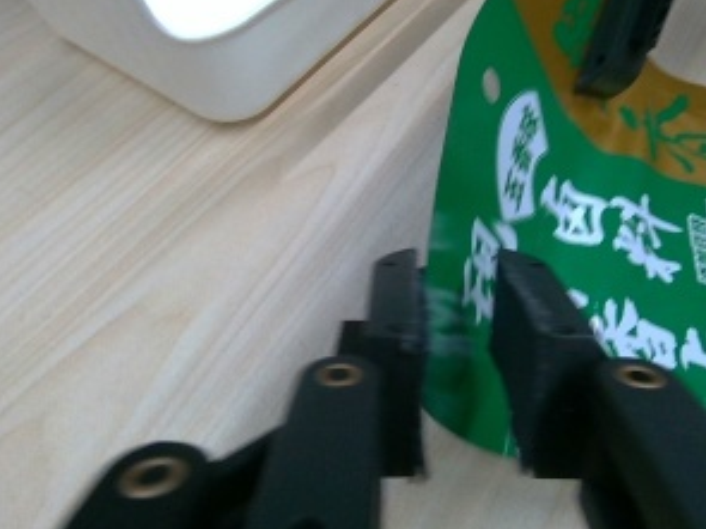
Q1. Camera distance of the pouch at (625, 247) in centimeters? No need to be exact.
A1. around 16cm

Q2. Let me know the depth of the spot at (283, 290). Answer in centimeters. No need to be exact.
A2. around 19cm

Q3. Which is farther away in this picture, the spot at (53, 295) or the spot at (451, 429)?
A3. the spot at (53, 295)

